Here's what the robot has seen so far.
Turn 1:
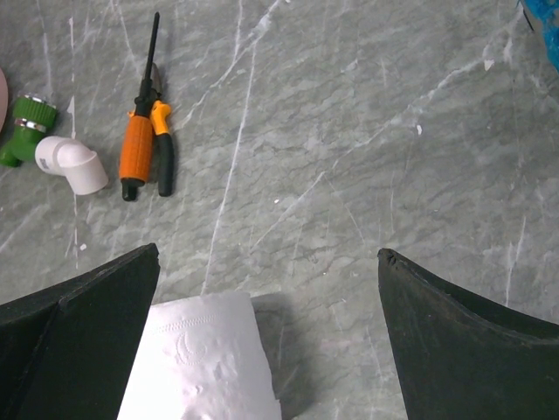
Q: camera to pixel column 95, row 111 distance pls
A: Somewhere near 40.9 cm.
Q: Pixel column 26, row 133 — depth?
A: Depth: 39.4 cm.
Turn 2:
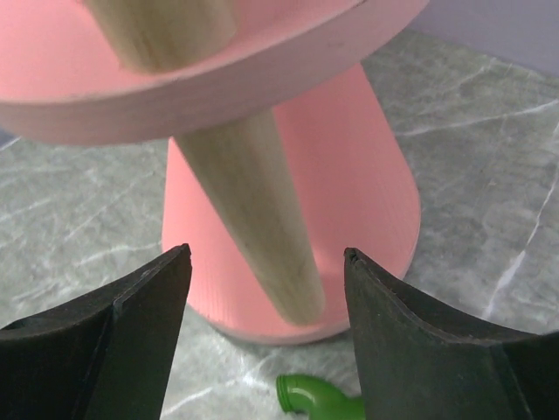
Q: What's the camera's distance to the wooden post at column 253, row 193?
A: 12.5 cm or so.
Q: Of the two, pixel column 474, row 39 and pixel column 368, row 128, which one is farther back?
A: Pixel column 474, row 39, it's more distant.
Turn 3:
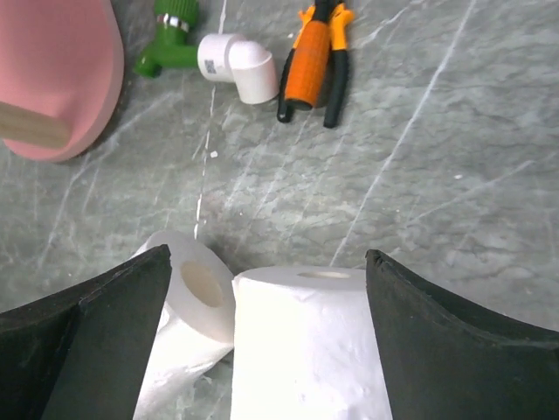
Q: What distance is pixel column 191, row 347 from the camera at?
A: Depth: 24.5 cm.
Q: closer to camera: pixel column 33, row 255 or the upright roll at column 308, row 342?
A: the upright roll at column 308, row 342
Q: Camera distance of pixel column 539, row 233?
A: 25.1 cm from the camera.
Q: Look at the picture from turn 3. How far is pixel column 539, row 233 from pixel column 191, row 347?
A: ~24.2 cm
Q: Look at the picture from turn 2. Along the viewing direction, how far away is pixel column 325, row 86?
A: I'd say 32.7 cm.
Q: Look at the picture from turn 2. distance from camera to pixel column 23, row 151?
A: The camera is 41.9 cm from pixel column 23, row 151.
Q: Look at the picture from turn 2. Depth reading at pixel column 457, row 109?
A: It's 32.2 cm away.
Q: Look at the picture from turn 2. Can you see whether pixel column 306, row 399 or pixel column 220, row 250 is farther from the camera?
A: Pixel column 220, row 250 is farther.
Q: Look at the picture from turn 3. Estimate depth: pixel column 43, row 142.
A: Depth: 35.4 cm.
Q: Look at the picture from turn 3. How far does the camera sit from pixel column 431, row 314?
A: Around 8.4 cm.
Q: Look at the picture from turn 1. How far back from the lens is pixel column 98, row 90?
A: 41.5 cm.
